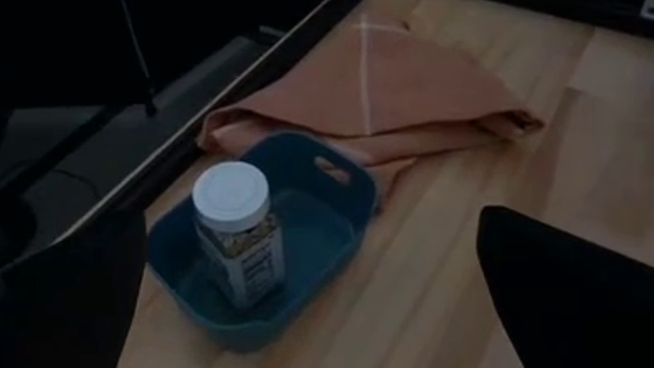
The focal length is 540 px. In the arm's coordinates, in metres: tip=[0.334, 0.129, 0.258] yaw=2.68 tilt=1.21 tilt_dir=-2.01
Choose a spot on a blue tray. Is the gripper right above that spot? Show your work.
Blue tray: at (321, 203)
Spot straight below the gripper: below the image
Error right in the image ≈ 0.017 m
Error up in the image ≈ 0.221 m
Image right, in the arm's axes = (cos(yaw), sin(yaw)) = (cos(2.68), sin(2.68)) = (-0.895, 0.445)
Image up, in the arm's axes = (-sin(yaw), cos(yaw)) = (-0.445, -0.895)
Move = error right × image right + error up × image up = 0.017 × (-0.895, 0.445) + 0.221 × (-0.445, -0.895) = (-0.114, -0.190) m
Target = tip + move = (0.334, 0.129) + (-0.114, -0.190) = (0.220, -0.061) m
Length of the move = √((-0.114)² + (-0.190)²) = 0.222 m
Lined up (within 0.02 m)? 0.222 ≥ 0.02, so no
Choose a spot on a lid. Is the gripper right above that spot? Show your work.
Lid: at (228, 195)
Spot straight below the gripper: below the image
Error right in the image ≈ -0.042 m
Error up in the image ≈ 0.145 m
Image right, in the arm's axes = (cos(yaw), sin(yaw)) = (cos(2.68), sin(2.68)) = (-0.895, 0.445)
Image up, in the arm's axes = (-sin(yaw), cos(yaw)) = (-0.445, -0.895)
Move = error right × image right + error up × image up = -0.042 × (-0.895, 0.445) + 0.145 × (-0.445, -0.895) = (-0.027, -0.148) m
Target = tip + move = (0.334, 0.129) + (-0.027, -0.148) = (0.307, -0.019) m
Length of the move = √((-0.027)² + (-0.148)²) = 0.150 m
Lined up (within 0.02 m)? 0.150 ≥ 0.02, so no
